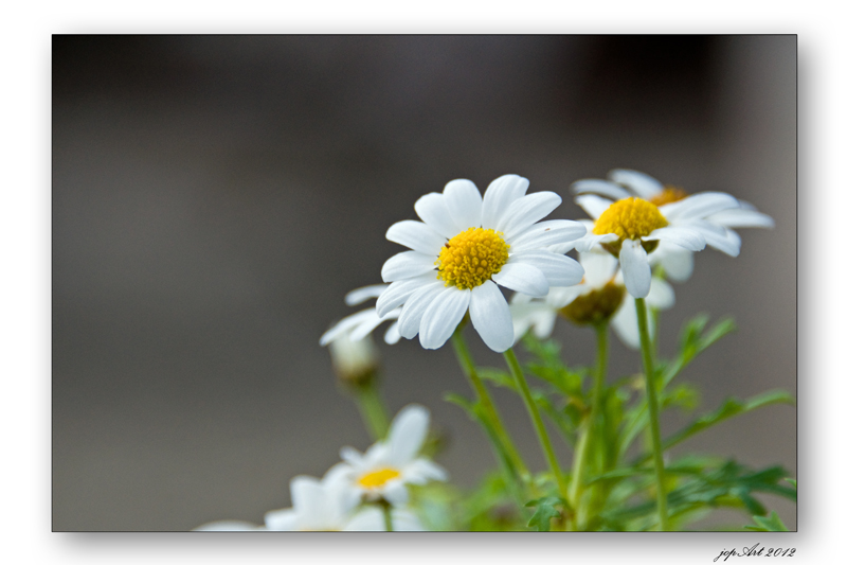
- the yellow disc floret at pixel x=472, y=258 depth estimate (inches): 7
